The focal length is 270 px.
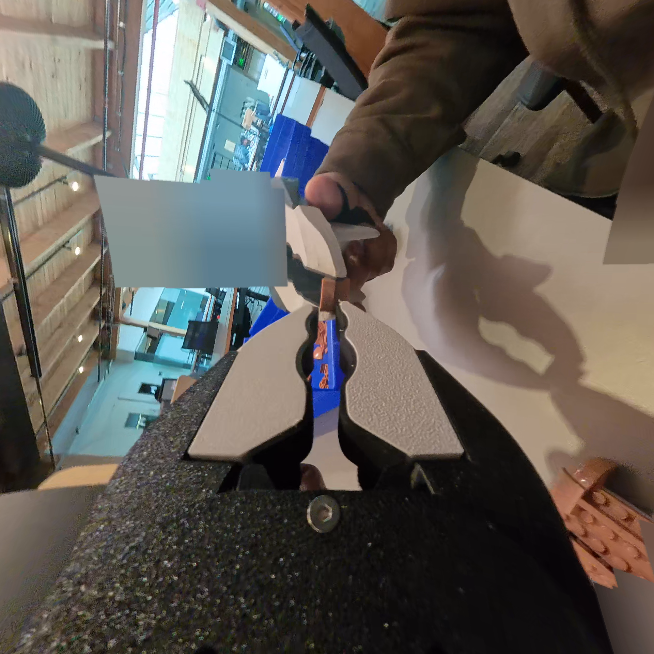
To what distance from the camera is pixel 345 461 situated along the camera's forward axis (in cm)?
35.0

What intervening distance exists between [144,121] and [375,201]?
21.755 feet

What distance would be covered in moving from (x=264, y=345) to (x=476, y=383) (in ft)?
0.647

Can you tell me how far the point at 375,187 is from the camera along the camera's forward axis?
0.274 metres

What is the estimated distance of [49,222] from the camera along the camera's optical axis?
418.9cm

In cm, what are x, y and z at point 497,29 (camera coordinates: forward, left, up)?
(24.7, -15.3, 26.8)

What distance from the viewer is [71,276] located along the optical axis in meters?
4.823

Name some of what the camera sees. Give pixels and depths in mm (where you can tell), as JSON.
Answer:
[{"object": "white table", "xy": [530, 247], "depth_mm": 215}, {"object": "brown studded plate assembly", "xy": [598, 524], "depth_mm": 134}, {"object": "blue bin", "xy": [324, 357]}]

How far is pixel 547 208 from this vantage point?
0.212m

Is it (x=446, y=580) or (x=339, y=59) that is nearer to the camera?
(x=446, y=580)

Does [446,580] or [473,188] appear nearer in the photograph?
[446,580]

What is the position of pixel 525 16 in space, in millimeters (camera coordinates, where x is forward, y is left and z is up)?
(187, -135, 212)

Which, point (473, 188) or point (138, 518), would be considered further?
point (473, 188)

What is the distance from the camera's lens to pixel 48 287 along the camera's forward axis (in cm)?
453.1

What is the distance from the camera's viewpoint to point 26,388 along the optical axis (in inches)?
169.80

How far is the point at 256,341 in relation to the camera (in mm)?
100

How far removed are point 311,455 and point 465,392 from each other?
39.4cm

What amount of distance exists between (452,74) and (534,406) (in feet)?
1.003
